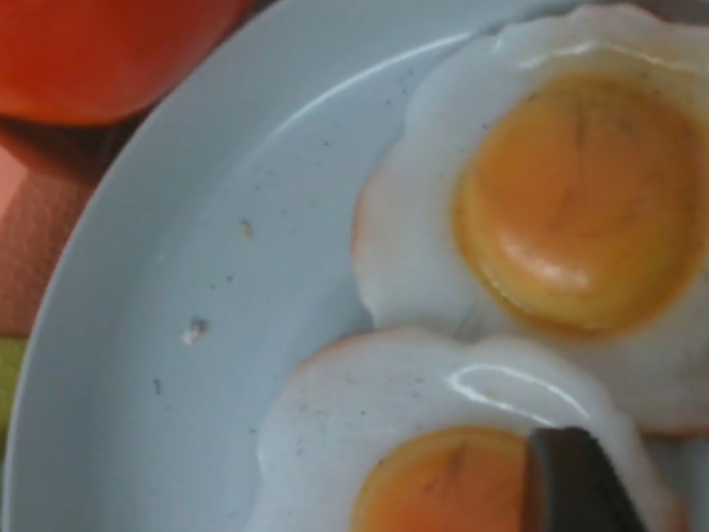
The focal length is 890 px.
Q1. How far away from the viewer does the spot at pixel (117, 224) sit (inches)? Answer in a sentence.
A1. The depth is 6.5 in.

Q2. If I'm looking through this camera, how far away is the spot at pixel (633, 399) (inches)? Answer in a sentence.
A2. I'd estimate 5.2 in.

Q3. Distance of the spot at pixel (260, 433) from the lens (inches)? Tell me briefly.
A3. 5.9 in, roughly.

